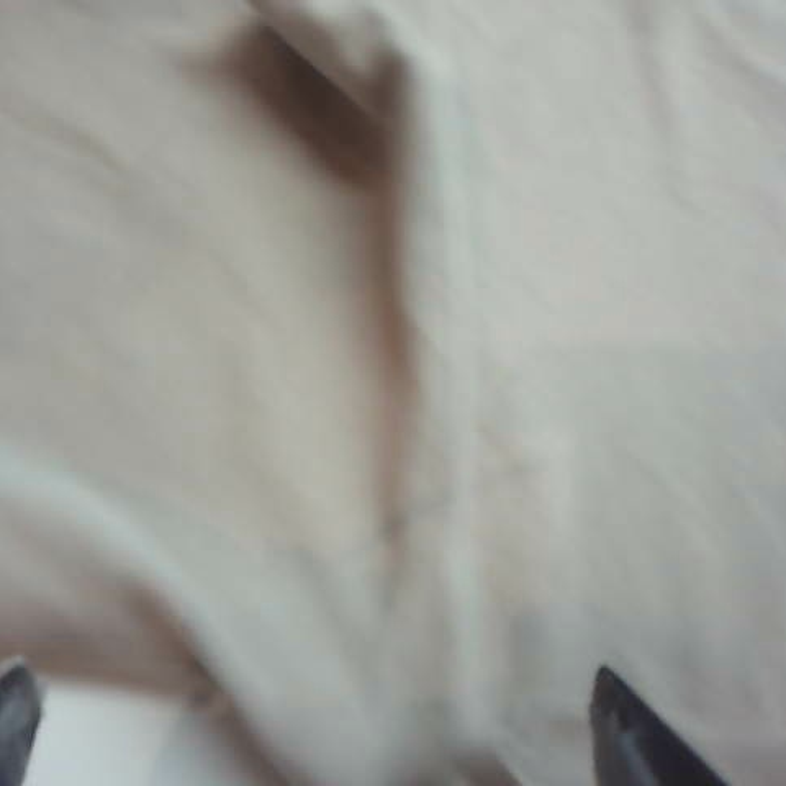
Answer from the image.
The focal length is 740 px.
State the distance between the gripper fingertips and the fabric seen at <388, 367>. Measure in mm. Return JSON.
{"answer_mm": 120}
